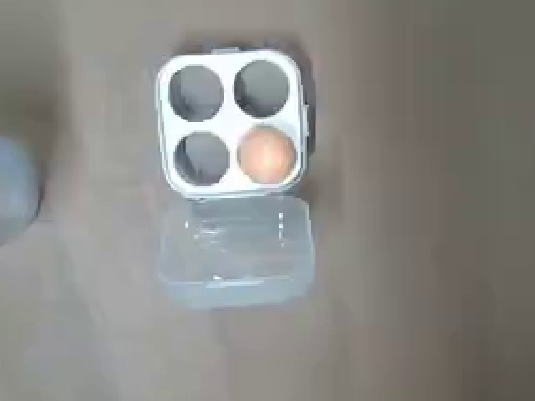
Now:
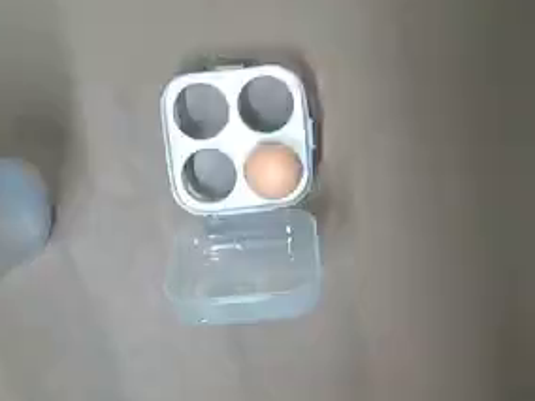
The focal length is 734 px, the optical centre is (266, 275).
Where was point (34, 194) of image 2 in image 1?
[23, 172]
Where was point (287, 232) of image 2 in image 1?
[279, 218]
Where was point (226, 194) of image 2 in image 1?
[219, 178]
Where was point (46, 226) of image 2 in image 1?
[33, 206]
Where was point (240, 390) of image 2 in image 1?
[225, 375]
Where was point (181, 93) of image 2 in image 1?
[176, 74]
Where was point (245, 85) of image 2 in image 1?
[241, 69]
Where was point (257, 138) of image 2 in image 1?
[251, 122]
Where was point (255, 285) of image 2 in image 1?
[248, 268]
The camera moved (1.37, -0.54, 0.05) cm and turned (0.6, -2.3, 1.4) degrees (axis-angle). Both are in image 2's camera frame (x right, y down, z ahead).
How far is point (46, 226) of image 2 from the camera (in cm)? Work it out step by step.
Same point in image 1: (33, 206)
Lens distortion: small
Corrected for the turn = (33, 206) rotated by (-0.6, 2.3, -1.4) degrees = (64, 220)
Disparity in x = 64 − 46 = 18 px
Pixels from centre = 64 − 266 = -202 px
Depth = (focal length × move right − pixels from centre × move ahead) ÷ disparity = (734 × 1.37 − (-202) × 0.05) ÷ 18 = (1005.58 − (-10.1)) ÷ 18 = 1015.68 ÷ 18 = 56.4 cm
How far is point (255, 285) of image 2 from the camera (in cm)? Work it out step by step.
Same point in image 1: (248, 268)
Lens distortion: small
Corrected for the turn = (248, 268) rotated by (-0.6, 2.3, -1.4) degrees = (277, 276)
Disparity in x = 277 − 255 = 22 px
Pixels from centre = 277 − 266 = 11 px
Depth = (focal length × move right − pixels from centre × move ahead) ÷ disparity = (734 × 1.37 − 11 × 0.05) ÷ 22 = (1005.58 − 0.55) ÷ 22 = 1005.03 ÷ 22 = 45.7 cm
